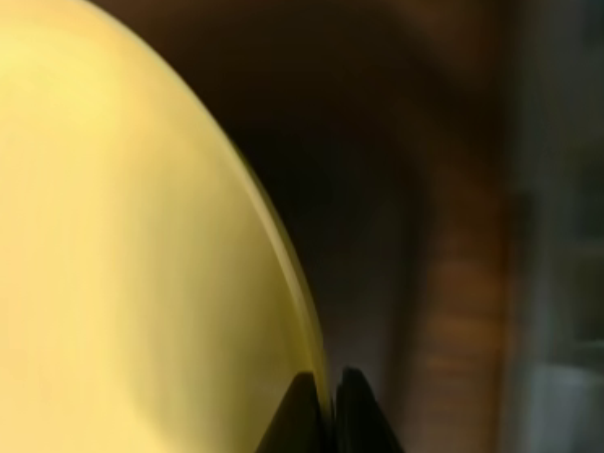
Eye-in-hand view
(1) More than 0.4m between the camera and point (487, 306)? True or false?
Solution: False.
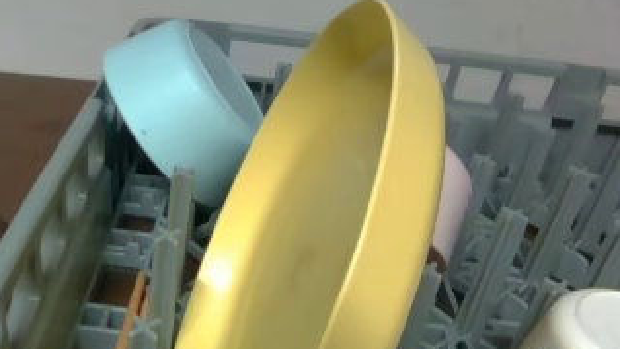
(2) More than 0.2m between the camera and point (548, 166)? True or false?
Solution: True.
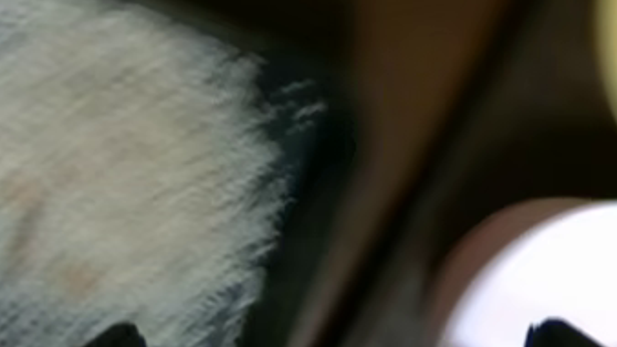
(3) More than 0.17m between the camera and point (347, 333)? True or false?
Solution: True.
